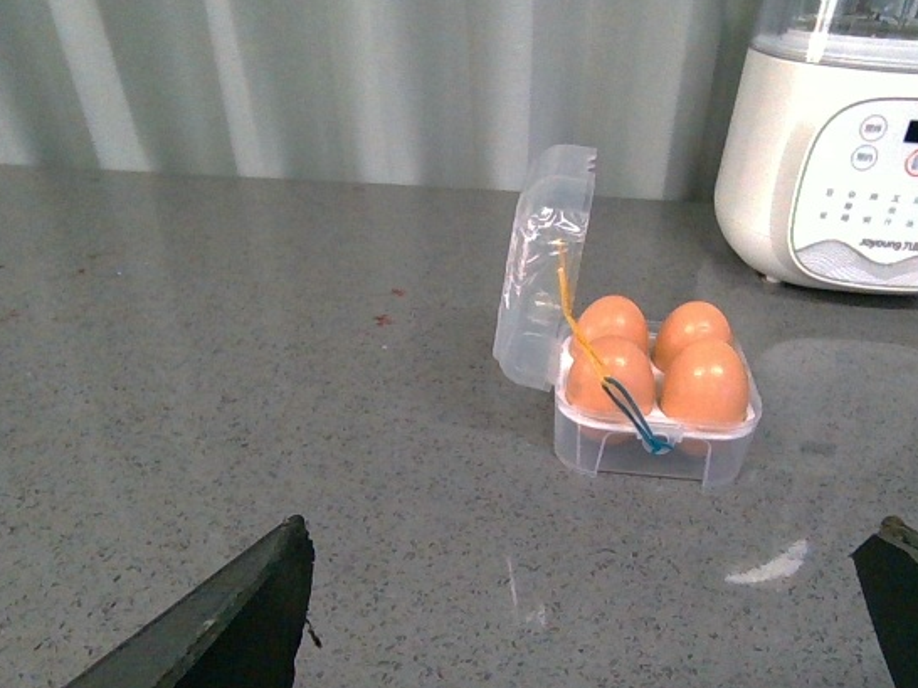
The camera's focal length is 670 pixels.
Question: Down or up: in the picture, where is the egg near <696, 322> compared with the box near <550, 209>?
[1] up
[2] down
Answer: [2]

Question: Seen from the wrist camera, is moving the egg toward the box near <550, 209> a move to the right or to the left?
[1] right
[2] left
Answer: [2]

Question: do the fingertips overshoot the box near <550, 209> when the gripper goes 50 centimeters forward?
[1] No
[2] Yes
Answer: [2]

